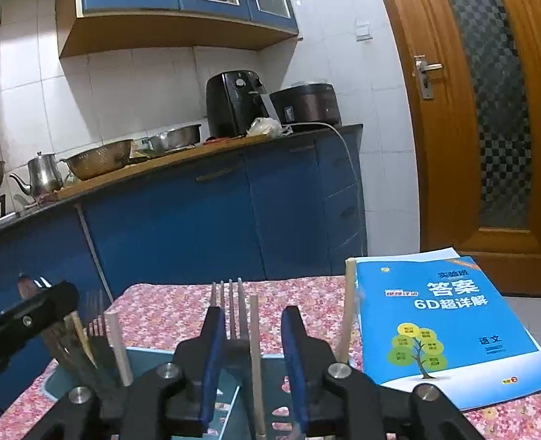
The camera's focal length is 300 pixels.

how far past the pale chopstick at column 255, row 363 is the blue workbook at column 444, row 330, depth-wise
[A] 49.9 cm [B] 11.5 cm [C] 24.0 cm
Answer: [B] 11.5 cm
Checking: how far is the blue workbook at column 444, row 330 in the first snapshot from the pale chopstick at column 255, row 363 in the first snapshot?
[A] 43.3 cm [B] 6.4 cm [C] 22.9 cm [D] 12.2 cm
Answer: [C] 22.9 cm
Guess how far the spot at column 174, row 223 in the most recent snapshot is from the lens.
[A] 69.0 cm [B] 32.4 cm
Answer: [A] 69.0 cm
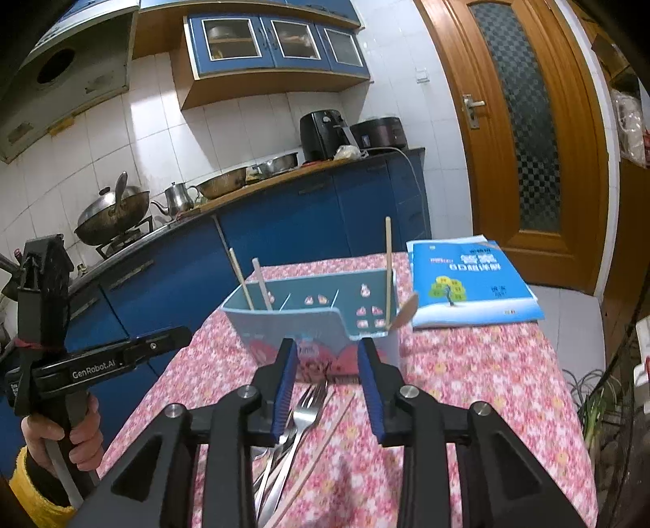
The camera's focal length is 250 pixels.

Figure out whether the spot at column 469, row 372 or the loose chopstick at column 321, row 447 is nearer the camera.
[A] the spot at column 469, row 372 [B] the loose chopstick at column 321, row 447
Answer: [B] the loose chopstick at column 321, row 447
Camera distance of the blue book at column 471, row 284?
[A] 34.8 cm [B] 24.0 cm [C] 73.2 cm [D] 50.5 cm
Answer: [A] 34.8 cm
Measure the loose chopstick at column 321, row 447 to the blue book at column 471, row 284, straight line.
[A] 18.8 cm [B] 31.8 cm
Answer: [B] 31.8 cm
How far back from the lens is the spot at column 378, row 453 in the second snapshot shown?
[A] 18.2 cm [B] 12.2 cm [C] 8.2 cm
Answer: [A] 18.2 cm
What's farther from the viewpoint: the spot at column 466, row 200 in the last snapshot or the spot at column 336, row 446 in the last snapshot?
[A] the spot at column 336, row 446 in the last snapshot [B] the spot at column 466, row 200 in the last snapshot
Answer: [B] the spot at column 466, row 200 in the last snapshot
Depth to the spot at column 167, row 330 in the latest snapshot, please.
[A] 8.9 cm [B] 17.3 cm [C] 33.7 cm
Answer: [B] 17.3 cm
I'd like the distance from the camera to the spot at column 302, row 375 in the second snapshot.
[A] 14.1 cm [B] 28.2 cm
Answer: [B] 28.2 cm
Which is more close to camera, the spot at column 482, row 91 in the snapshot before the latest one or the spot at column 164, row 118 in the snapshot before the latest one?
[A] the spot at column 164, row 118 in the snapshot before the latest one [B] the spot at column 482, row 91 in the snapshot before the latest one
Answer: [B] the spot at column 482, row 91 in the snapshot before the latest one
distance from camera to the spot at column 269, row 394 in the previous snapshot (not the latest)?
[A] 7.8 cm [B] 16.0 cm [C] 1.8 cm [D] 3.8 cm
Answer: [B] 16.0 cm
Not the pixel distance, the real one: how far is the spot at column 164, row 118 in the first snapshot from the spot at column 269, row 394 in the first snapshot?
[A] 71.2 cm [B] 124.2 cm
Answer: [B] 124.2 cm
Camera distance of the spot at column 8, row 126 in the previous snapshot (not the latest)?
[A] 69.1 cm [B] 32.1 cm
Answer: [A] 69.1 cm
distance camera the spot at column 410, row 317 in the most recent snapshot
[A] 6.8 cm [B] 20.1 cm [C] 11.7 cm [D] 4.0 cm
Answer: [B] 20.1 cm
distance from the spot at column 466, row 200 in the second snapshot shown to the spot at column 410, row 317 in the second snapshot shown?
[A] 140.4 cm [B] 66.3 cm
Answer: [A] 140.4 cm
